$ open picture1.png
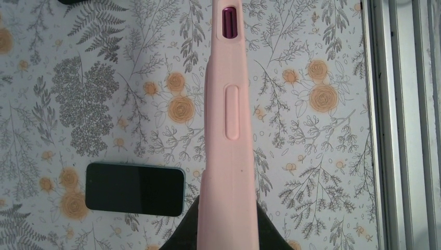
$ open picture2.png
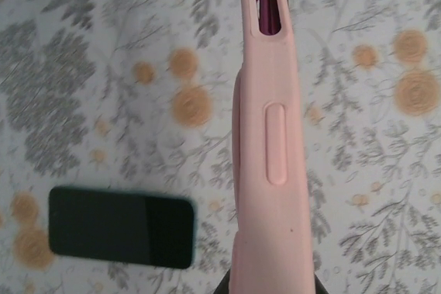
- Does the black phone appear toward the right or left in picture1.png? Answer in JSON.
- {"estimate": "left"}
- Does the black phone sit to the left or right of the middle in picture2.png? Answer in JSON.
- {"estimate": "left"}
